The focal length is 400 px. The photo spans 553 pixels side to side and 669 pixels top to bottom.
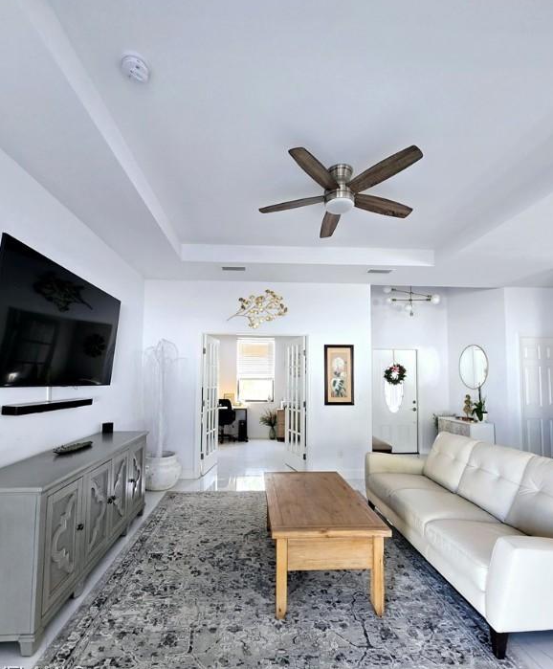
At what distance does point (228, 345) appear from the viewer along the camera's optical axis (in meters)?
9.13

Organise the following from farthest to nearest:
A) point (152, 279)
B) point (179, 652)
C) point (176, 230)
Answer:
point (152, 279)
point (176, 230)
point (179, 652)

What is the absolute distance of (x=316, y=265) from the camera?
4746 millimetres

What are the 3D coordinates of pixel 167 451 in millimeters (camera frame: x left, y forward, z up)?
(1465, 5347, -1568)

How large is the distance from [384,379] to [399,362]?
1.38 feet

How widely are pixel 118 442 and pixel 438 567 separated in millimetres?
2563

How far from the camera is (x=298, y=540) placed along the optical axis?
2.41 metres

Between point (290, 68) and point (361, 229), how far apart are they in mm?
2310

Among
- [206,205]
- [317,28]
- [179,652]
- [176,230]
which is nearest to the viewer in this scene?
[317,28]

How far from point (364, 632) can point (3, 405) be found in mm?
2467

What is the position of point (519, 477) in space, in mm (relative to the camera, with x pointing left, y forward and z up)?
(-1690, 2796, -991)

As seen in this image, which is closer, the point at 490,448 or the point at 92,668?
the point at 92,668

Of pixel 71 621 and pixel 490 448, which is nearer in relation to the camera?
pixel 71 621

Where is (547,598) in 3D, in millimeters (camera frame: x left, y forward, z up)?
(-1337, 1989, -1300)

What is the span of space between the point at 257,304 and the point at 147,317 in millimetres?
1551

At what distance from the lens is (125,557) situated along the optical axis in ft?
9.91

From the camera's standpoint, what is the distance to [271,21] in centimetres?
164

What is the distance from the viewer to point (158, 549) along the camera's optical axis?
125 inches

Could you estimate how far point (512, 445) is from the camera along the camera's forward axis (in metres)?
5.72

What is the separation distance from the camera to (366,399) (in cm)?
570

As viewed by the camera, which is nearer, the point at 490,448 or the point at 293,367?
the point at 490,448

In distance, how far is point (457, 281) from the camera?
18.3 ft

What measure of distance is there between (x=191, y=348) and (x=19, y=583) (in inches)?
147
